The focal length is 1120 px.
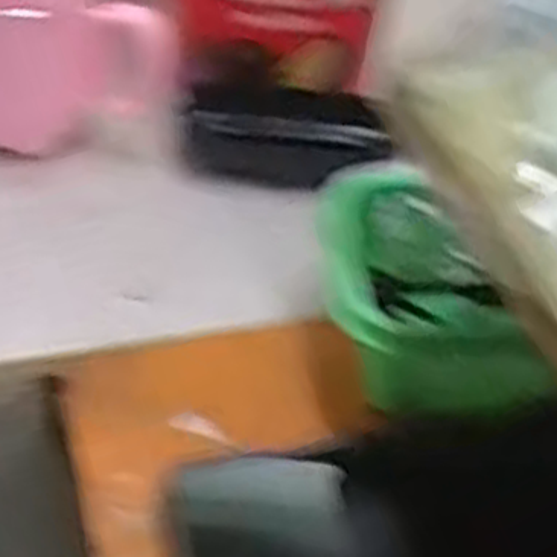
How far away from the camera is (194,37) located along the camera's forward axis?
1.783 ft

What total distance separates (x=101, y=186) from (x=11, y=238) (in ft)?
0.163

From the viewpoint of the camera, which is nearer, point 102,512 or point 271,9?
point 102,512

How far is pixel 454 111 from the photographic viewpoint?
349mm

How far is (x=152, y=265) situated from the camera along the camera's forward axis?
0.487 meters

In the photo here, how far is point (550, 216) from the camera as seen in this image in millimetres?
303

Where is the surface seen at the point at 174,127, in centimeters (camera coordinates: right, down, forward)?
(-5.1, -7.4, 55.1)

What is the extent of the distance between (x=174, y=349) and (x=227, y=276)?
51 mm

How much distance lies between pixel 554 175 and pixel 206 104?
10.73 inches

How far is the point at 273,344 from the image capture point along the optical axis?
1.478ft

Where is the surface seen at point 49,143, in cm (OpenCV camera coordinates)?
(-11.1, -6.6, 55.1)

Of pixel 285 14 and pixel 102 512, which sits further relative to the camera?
pixel 285 14

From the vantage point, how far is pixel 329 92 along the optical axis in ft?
1.837

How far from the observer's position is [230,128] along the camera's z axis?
55.5 centimetres

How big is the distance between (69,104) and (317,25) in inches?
4.89

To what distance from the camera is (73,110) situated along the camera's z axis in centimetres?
54.1

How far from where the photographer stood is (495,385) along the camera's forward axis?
417mm

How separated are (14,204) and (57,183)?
0.024m

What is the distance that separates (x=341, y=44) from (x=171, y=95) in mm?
86

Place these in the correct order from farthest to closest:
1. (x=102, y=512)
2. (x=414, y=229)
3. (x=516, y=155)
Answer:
(x=414, y=229) → (x=102, y=512) → (x=516, y=155)

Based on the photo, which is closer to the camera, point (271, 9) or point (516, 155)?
point (516, 155)

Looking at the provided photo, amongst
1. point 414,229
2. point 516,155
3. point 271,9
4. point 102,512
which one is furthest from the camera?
point 271,9

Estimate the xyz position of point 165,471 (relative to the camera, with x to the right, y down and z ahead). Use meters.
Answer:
(-0.040, 0.069, 0.403)
